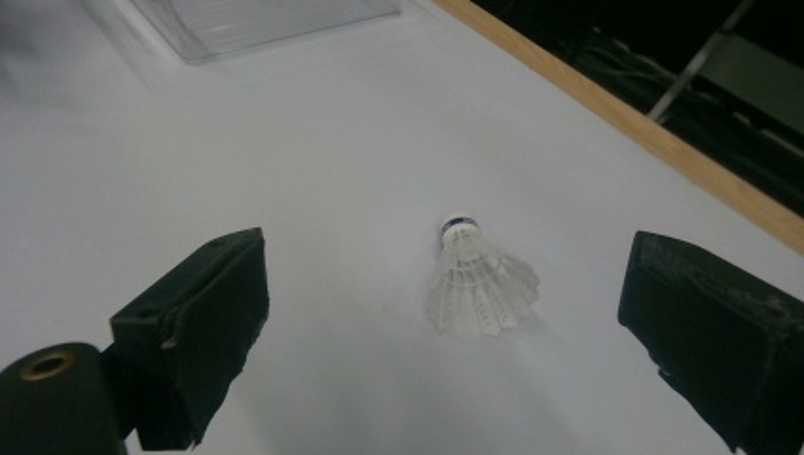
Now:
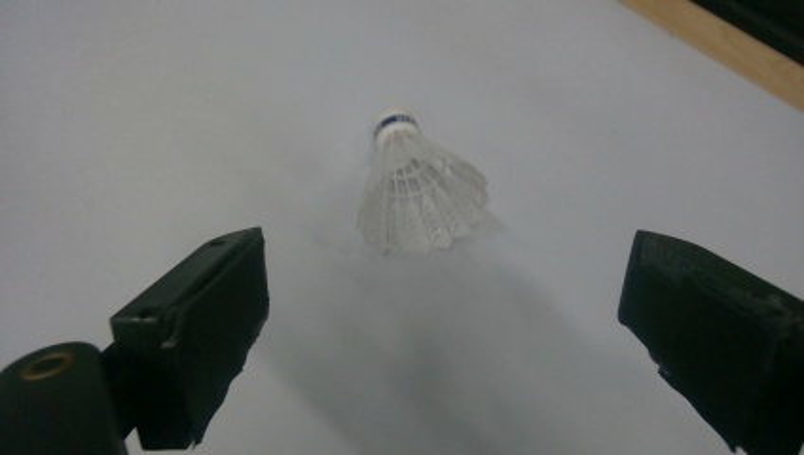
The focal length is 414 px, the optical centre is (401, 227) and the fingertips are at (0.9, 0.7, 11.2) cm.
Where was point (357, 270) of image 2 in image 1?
[416, 344]
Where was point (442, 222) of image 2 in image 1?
[492, 312]
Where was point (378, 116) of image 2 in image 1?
[446, 217]
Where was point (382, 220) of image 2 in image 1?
[442, 303]
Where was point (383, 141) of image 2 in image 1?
[449, 238]
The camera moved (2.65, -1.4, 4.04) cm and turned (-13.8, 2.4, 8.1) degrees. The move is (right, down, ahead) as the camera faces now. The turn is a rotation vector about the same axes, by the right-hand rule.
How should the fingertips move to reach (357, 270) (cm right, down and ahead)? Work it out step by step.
In image 1: (416, 344)
Lens distortion: small
Without the rotation = (416, 344) rotated by (13.8, -2.4, -8.1) degrees = (407, 240)
Disparity in x = 407 − 357 = 50 px
Pixels from centre = 407 − 401 = 6 px
Depth = (focal length × move right − pixels from centre × move ahead) ÷ disparity = (414 × 2.65 − 6 × 4.04) ÷ 50 = (1097.1 − 24.24) ÷ 50 = 1072.86 ÷ 50 = 21.5 cm
Right of the camera = (x − centre x) × depth ÷ focal length = (357 − 401) × 21.5 ÷ 414 = -2.3 cm
Down from the camera = (y − centre y) × depth ÷ focal length = (270 − 227) × 21.5 ÷ 414 = 2.2 cm
Offset = (right, down, depth) − fingertips = (-2.3, 2.2, 21.5) − (0.9, 0.7, 11.2) = (-3.2, 1.5, 10.3) cm
Would closing now pinch that exact spot? no
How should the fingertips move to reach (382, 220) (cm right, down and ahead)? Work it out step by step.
In image 1: (442, 303)
Lens distortion: small
Without the rotation = (442, 303) rotated by (13.8, -2.4, -8.1) degrees = (427, 197)
Disparity in x = 427 − 382 = 45 px
Pixels from centre = 427 − 401 = 26 px
Depth = (focal length × move right − pixels from centre × move ahead) ÷ disparity = (414 × 2.65 − 26 × 4.04) ÷ 45 = (1097.1 − 105.04) ÷ 45 = 992.06 ÷ 45 = 22.0 cm
Right of the camera = (x − centre x) × depth ÷ focal length = (382 − 401) × 22.0 ÷ 414 = -1.0 cm
Down from the camera = (y − centre y) × depth ÷ focal length = (220 − 227) × 22.0 ÷ 414 = -0.4 cm
Offset = (right, down, depth) − fingertips = (-1.0, -0.4, 22.0) − (0.9, 0.7, 11.2) = (-1.9, -1.1, 10.8) cm
Would closing now pinch that exact spot? no
